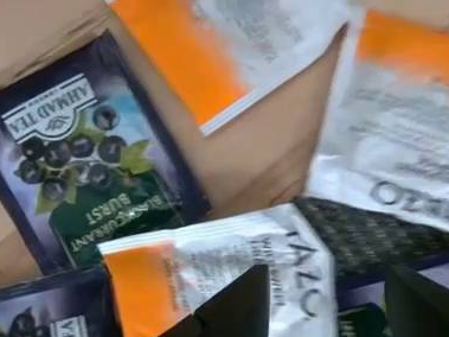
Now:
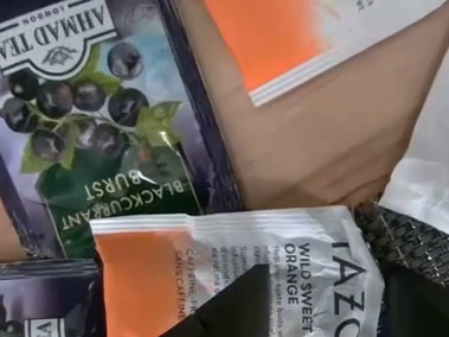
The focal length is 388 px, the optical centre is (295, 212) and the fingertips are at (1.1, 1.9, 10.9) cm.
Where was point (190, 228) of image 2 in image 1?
[173, 240]
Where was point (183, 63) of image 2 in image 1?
[147, 113]
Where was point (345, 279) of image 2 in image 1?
[302, 260]
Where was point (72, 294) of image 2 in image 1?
[88, 295]
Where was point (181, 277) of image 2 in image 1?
[171, 278]
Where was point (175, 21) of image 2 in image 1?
[138, 86]
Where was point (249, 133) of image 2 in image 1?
[203, 157]
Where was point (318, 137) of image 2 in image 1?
[253, 153]
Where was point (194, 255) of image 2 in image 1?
[179, 260]
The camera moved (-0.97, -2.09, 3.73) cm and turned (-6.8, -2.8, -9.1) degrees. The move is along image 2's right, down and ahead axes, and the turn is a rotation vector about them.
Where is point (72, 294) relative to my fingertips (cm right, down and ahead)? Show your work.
Same point in image 1: (88, 295)
Lens distortion: small
With the camera's turn undone = (88, 295) rotated by (6.8, 2.8, 9.1) degrees = (108, 216)
Parallax in y = 216 − 294 = -78 px
Pixels from centre = 216 − 212 = 4 px
Depth = (focal length × move down − pixels from centre × move ahead) ÷ parallax = (388 × (-2.09) − 4 × 3.73) ÷ (-78) = (-810.92 − 14.92) ÷ (-78) = -825.84 ÷ (-78) = 10.6 cm
Right of the camera = (x − centre x) × depth ÷ focal length = (72 − 295) × 10.6 ÷ 388 = -6.1 cm
Down from the camera = (y − centre y) × depth ÷ focal length = (294 − 212) × 10.6 ÷ 388 = 2.2 cm
From the fingertips = (right, down, depth) − fingertips = (-6.1, 2.2, 10.6) − (1.1, 1.9, 10.9) = (-7.2, 0.3, -0.3) cm
Between the fingers? no
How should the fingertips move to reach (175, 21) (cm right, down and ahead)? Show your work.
Same point in image 1: (138, 86)
Lens distortion: small
With the camera's turn undone = (138, 86) rotated by (6.8, 2.8, 9.1) degrees = (178, 13)
Parallax in y = 13 − 21 = -8 px, too small to triangulate
Depth ≈ 10.3 cm
Right of the camera = (x − centre x) × depth ÷ focal length = (175 − 295) × 10.3 ÷ 388 = -3.2 cm
Down from the camera = (y − centre y) × depth ÷ focal length = (21 − 212) × 10.3 ÷ 388 = -5.1 cm
From the fingertips = (right, down, depth) − fingertips = (-3.2, -5.1, 10.3) − (1.1, 1.9, 10.9) = (-4.3, -7.0, -0.6) cm
Between the fingers? no
